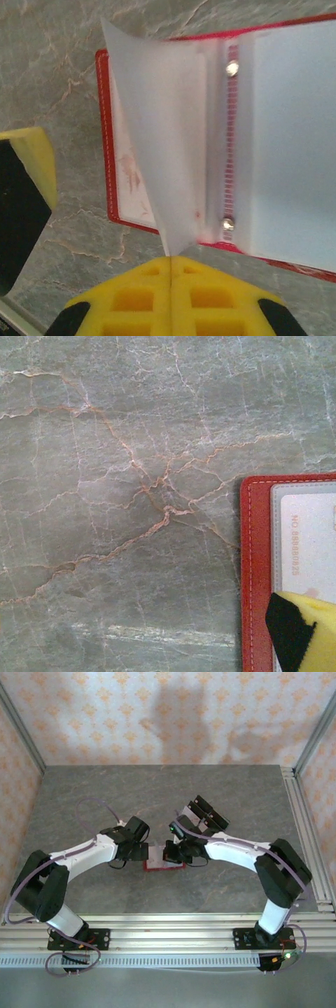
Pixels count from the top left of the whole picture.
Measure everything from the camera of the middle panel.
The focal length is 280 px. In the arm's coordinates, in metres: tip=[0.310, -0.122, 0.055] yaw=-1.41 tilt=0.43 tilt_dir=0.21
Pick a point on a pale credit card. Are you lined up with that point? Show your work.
Pale credit card: pixel (316, 539)
Where the gripper would land: (133, 571)
Offset right in the picture: about 0.088 m
Offset up in the picture: about 0.016 m
Picture right, in the arm's axes = (cos(yaw), sin(yaw)) = (cos(-1.41), sin(-1.41)) = (0.160, -0.987)
Picture up, in the arm's axes = (-sin(yaw), cos(yaw)) = (0.987, 0.160)
Move = offset right * picture right + offset up * picture up = 0.088 * (0.160, -0.987) + 0.016 * (0.987, 0.160) = (0.030, -0.084) m
Target = tip + move = (0.310, -0.122) + (0.030, -0.084) = (0.340, -0.206) m
Length of the move = sqrt(0.030^2 + (-0.084)^2) = 0.089 m
Lined up (within 0.02 m)? 0.089 >= 0.02, so no
